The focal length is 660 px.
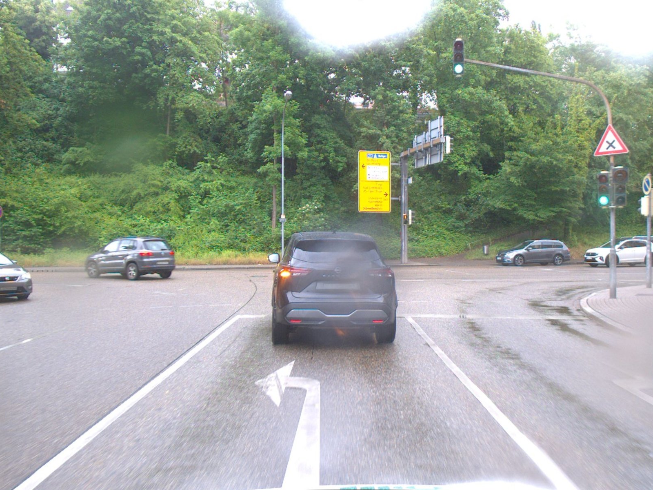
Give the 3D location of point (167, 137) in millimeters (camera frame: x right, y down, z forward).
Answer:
(-11881, -7666, 49980)

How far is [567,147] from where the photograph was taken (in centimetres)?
4272

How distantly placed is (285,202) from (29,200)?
16.8 metres

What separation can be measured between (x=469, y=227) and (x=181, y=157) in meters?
23.0

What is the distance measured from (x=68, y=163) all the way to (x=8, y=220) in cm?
1161

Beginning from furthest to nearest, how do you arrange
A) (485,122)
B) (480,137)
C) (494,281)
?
1. (480,137)
2. (485,122)
3. (494,281)

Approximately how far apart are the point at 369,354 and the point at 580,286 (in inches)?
641

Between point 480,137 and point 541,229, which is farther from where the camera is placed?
point 480,137

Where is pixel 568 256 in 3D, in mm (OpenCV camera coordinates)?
(14528, 646, 38882)

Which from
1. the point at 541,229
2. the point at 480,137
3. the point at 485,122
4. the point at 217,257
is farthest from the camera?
the point at 480,137

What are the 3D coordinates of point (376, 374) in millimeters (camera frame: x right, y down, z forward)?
(587, 1431, 7643)

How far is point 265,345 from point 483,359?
3.20 m

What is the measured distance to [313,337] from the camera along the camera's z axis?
28.5ft

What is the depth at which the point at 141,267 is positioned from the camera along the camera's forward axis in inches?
1045

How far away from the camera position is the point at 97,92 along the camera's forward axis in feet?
156

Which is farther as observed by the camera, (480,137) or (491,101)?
(480,137)

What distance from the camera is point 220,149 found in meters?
54.7

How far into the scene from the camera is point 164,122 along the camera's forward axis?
5423 cm

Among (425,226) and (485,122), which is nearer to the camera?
(425,226)

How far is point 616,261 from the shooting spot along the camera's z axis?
3534cm

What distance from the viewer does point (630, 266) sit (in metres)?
36.9

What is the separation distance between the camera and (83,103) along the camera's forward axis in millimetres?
48418

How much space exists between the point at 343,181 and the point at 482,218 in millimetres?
10525
